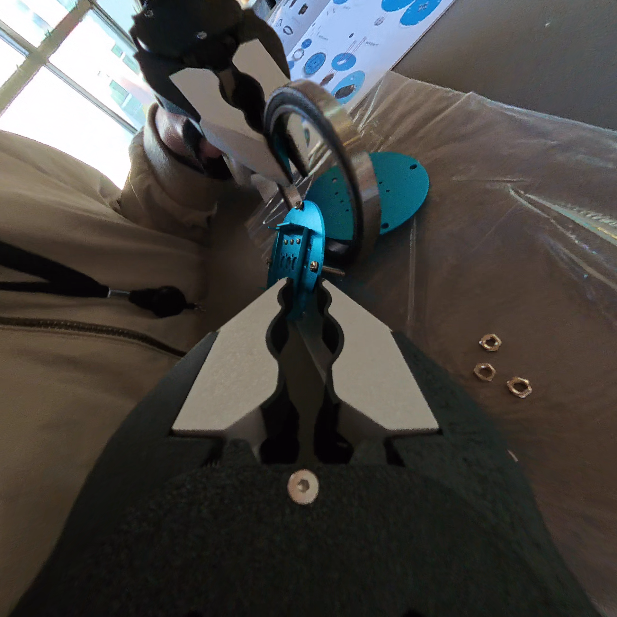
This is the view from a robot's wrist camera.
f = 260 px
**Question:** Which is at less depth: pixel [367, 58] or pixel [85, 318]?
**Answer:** pixel [85, 318]

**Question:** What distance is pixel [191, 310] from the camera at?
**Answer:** 10.3 in

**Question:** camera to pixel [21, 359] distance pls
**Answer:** 6.7 in

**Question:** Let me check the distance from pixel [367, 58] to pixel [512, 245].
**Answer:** 9.3 in

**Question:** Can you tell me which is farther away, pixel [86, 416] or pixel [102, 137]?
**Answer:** pixel [102, 137]

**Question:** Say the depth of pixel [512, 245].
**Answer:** 4.7 in

